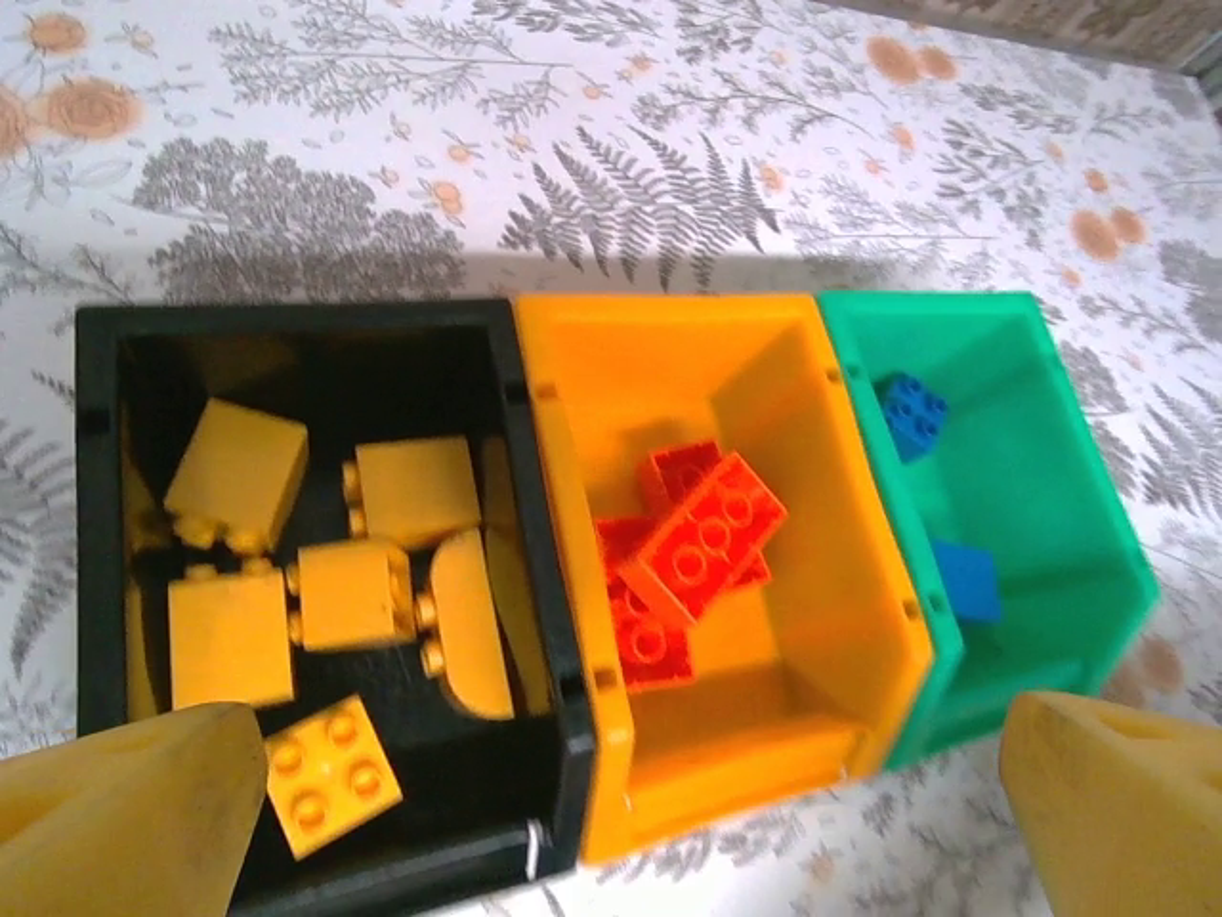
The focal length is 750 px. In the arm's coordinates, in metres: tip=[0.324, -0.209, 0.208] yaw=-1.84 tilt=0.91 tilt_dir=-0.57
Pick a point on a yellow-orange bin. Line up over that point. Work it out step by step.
Yellow-orange bin: at (812, 660)
Where the gripper would land: (436, 758)
Error right in the picture ≈ 0.141 m
Error up in the picture ≈ 0.037 m
Picture right, in the arm's axes = (cos(yaw), sin(yaw)) = (cos(-1.84), sin(-1.84)) = (-0.266, -0.964)
Picture up, in the arm's axes = (-sin(yaw), cos(yaw)) = (0.964, -0.266)
Move = error right · picture right + error up · picture up = 0.141 · (-0.266, -0.964) + 0.037 · (0.964, -0.266) = (-0.002, -0.146) m
New position = tip + move = (0.324, -0.209) + (-0.002, -0.146) = (0.322, -0.355) m
Distance to move = √((-0.002)² + (-0.146)²) = 0.146 m
Already lined up (within 0.02 m)? 0.146 ≥ 0.02, so no
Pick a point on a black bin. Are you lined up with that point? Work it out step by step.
Black bin: at (489, 816)
Where the gripper would land: (436, 758)
Error right in the picture ≈ 0.015 m
Error up in the picture ≈ -0.018 m
Picture right, in the arm's axes = (cos(yaw), sin(yaw)) = (cos(-1.84), sin(-1.84)) = (-0.266, -0.964)
Picture up, in the arm's axes = (-sin(yaw), cos(yaw)) = (0.964, -0.266)
Move = error right · picture right + error up · picture up = 0.015 · (-0.266, -0.964) + (-0.018) · (0.964, -0.266) = (-0.021, -0.010) m
New position = tip + move = (0.324, -0.209) + (-0.021, -0.010) = (0.303, -0.219) m
Distance to move = √((-0.021)² + (-0.010)²) = 0.023 m
Lined up (within 0.02 m)? 0.023 ≥ 0.02, so no
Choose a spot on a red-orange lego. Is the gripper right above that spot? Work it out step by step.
Red-orange lego: at (715, 533)
Where the gripper would land: (436, 758)
Error right in the picture ≈ 0.089 m
Error up in the picture ≈ 0.077 m
Picture right, in the arm's axes = (cos(yaw), sin(yaw)) = (cos(-1.84), sin(-1.84)) = (-0.266, -0.964)
Picture up, in the arm's axes = (-sin(yaw), cos(yaw)) = (0.964, -0.266)
Move = error right · picture right + error up · picture up = 0.089 · (-0.266, -0.964) + 0.077 · (0.964, -0.266) = (0.051, -0.106) m
New position = tip + move = (0.324, -0.209) + (0.051, -0.106) = (0.375, -0.315) m
Distance to move = √(0.051² + (-0.106)²) = 0.118 m
Lined up (within 0.02 m)? 0.118 ≥ 0.02, so no
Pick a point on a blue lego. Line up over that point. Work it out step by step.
Blue lego: at (969, 574)
Where the gripper would land: (436, 758)
Error right in the picture ≈ 0.216 m
Error up in the picture ≈ 0.073 m
Picture right, in the arm's axes = (cos(yaw), sin(yaw)) = (cos(-1.84), sin(-1.84)) = (-0.266, -0.964)
Picture up, in the arm's axes = (-sin(yaw), cos(yaw)) = (0.964, -0.266)
Move = error right · picture right + error up · picture up = 0.216 · (-0.266, -0.964) + 0.073 · (0.964, -0.266) = (0.013, -0.228) m
New position = tip + move = (0.324, -0.209) + (0.013, -0.228) = (0.337, -0.437) m
Distance to move = √(0.013² + (-0.228)²) = 0.228 m
Already lined up (within 0.02 m)? 0.228 ≥ 0.02, so no
